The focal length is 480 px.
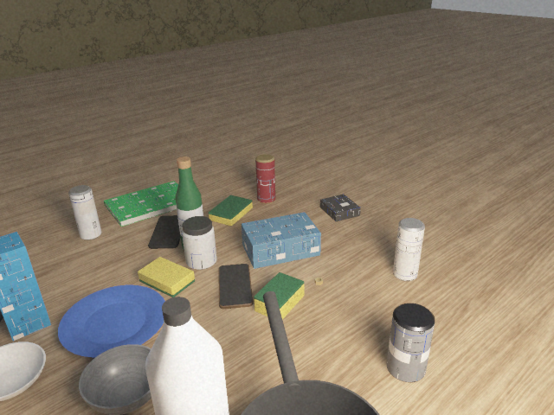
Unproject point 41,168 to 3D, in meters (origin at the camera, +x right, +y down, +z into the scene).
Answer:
(-0.799, -0.133, 1.618)

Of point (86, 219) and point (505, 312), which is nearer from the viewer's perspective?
point (505, 312)

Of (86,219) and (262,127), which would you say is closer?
(86,219)

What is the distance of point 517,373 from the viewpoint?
81.3 cm

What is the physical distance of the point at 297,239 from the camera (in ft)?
3.572

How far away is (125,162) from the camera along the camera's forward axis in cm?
164.8

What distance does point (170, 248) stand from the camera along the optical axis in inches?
46.09

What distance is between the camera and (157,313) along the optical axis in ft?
3.108

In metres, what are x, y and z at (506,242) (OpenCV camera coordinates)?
(0.559, 0.085, 1.163)

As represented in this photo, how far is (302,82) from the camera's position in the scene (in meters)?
2.536

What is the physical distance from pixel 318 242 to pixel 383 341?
0.980 feet

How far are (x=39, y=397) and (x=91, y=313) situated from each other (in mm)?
200

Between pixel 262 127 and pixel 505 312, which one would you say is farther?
pixel 262 127

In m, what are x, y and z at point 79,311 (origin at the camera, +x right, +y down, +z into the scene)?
(-0.396, 0.209, 0.957)

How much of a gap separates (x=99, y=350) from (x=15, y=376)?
140 mm

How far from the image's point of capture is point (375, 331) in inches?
35.70

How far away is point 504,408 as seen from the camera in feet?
2.469

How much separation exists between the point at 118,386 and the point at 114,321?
0.167 metres

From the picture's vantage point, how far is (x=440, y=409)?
75.4 centimetres

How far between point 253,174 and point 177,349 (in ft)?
3.478

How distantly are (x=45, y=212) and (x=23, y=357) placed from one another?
1.938ft

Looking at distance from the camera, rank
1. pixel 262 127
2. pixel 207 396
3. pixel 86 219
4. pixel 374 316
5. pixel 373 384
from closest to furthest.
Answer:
1. pixel 207 396
2. pixel 373 384
3. pixel 374 316
4. pixel 86 219
5. pixel 262 127

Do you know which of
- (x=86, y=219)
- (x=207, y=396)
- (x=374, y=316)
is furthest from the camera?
(x=86, y=219)
